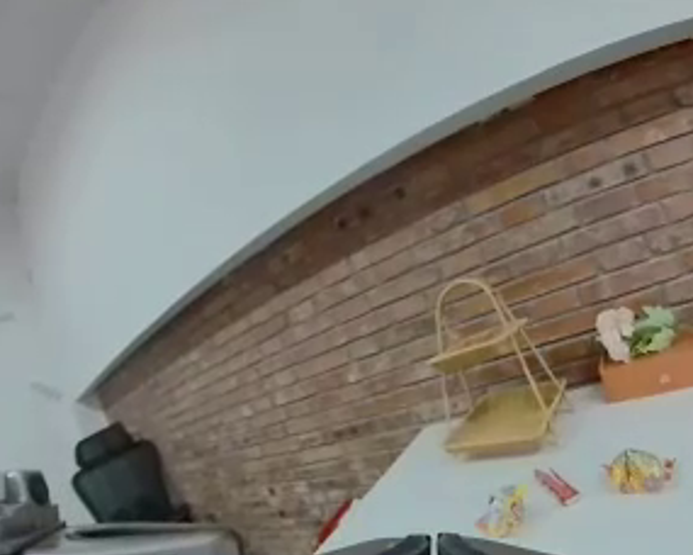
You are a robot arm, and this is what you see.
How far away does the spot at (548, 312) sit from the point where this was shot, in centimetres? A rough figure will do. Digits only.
77
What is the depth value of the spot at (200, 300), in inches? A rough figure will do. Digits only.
59
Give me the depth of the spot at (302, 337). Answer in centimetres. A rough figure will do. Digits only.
120
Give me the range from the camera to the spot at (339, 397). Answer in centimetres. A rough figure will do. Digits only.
114
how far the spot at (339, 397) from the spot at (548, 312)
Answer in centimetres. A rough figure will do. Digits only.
69
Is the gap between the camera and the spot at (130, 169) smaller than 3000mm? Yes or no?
Yes.
